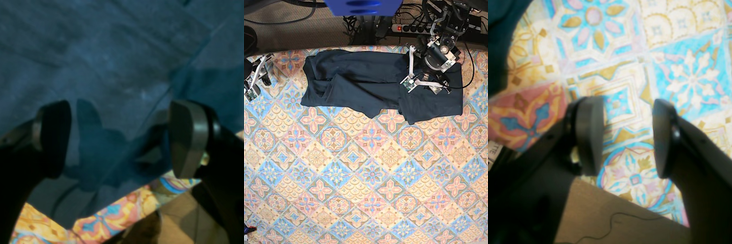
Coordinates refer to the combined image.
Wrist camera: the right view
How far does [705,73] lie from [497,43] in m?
0.21

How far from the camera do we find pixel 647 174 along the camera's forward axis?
0.699 ft

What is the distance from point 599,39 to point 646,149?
0.418 ft

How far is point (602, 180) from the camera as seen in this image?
21.0 centimetres

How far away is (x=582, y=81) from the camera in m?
0.19

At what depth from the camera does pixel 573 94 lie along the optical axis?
0.19 m

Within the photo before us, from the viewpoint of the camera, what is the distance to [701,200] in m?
0.07

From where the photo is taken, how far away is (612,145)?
8.07 inches

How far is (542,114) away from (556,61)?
55mm

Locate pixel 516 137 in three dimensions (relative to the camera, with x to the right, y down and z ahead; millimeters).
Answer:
(-94, 16, 196)

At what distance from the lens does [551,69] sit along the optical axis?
7.43 inches

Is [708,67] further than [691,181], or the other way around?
[708,67]

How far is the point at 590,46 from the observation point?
18.8cm

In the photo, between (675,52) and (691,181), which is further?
(675,52)

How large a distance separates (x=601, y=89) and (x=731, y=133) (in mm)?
165

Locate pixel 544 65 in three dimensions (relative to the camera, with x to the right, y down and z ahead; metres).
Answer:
(-0.063, -0.056, 0.188)
